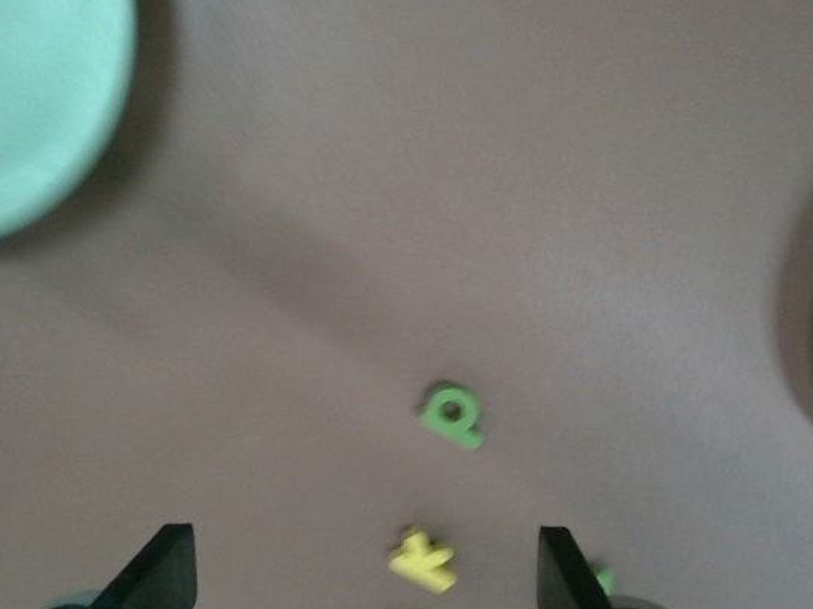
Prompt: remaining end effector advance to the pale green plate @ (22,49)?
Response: 9.9 cm in the pointing direction.

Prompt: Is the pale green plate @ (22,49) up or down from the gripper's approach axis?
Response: Move up.

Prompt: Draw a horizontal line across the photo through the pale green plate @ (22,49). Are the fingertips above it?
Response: No.

